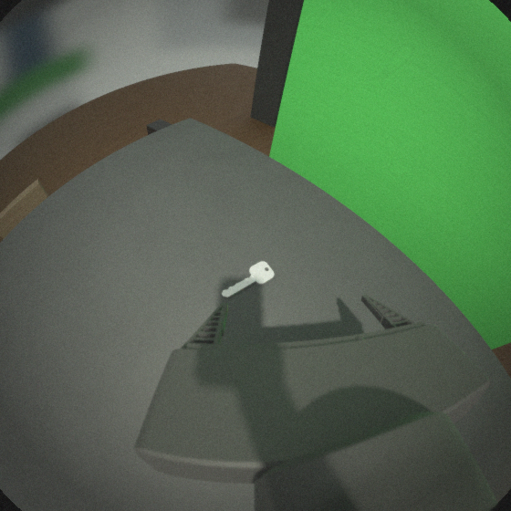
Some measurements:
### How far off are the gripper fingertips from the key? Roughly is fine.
About 6 centimeters.

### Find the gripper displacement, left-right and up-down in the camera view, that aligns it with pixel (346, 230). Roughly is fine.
8 centimeters right, then 3 centimeters up.

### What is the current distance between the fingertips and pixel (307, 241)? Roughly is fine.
About 10 centimeters.

